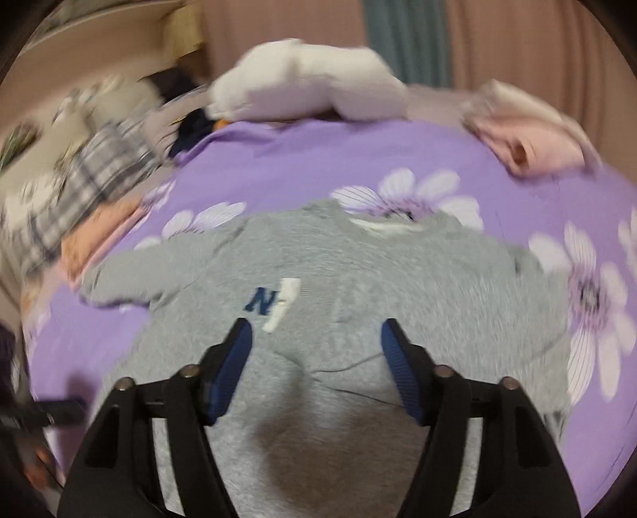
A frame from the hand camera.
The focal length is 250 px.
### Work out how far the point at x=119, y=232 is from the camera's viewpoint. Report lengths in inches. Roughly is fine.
Approx. 16 in

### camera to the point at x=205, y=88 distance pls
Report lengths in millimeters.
Approx. 1056 mm

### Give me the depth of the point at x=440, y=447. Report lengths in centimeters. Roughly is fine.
Approx. 4 cm

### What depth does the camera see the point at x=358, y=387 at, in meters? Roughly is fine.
Approx. 0.17 m

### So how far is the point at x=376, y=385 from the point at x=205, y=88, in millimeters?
Approx. 1586 mm

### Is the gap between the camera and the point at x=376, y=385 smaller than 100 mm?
No

